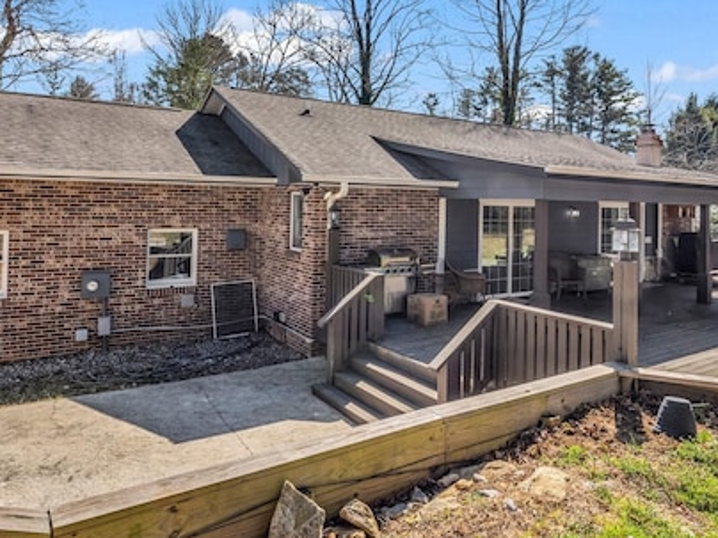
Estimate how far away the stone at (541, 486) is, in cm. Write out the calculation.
Edge pixels: (519, 486), (569, 486)
True size: about 35.4 cm
Size in the image = 569 - 519 = 50 px
Focal length: about 550 px
Distance from the camera = focal length * true size / size in the image = 550 * 35.4 / 50 = 389.4 cm
